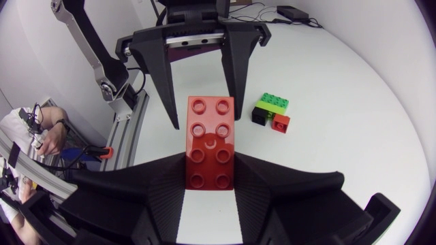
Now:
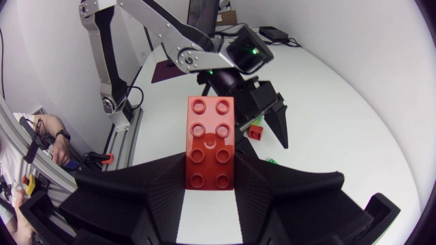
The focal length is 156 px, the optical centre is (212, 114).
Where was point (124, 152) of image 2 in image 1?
[125, 145]
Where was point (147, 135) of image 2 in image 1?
[152, 123]
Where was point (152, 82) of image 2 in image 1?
hidden
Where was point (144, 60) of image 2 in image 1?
hidden
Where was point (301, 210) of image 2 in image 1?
on the gripper
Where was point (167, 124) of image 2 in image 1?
hidden
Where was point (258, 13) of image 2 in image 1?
out of view
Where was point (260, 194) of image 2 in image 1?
on the gripper
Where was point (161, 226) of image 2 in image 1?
on the gripper
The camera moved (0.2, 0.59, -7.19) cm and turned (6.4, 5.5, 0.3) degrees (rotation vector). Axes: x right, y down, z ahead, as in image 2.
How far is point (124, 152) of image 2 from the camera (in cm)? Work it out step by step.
Match in image 1: (125, 145)
Lens distortion: too large to triangulate
Depth ≈ 35.9 cm
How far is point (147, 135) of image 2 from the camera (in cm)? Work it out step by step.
Match in image 1: (152, 123)
Lens distortion: too large to triangulate
Depth ≈ 44.5 cm
